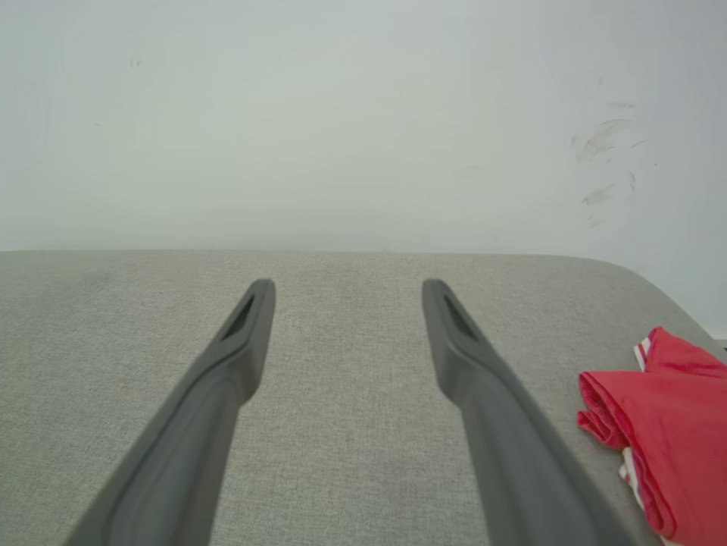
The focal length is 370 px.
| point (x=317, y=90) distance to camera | 22.8 inches |
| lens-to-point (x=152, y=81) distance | 22.9 inches |
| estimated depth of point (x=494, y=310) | 15.3 inches |
